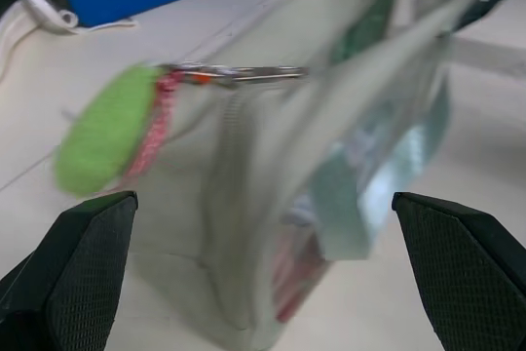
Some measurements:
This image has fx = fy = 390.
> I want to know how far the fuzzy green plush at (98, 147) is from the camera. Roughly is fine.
0.14 m
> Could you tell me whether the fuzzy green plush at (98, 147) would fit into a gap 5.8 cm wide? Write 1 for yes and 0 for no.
1
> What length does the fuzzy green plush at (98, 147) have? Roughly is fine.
0.06 m
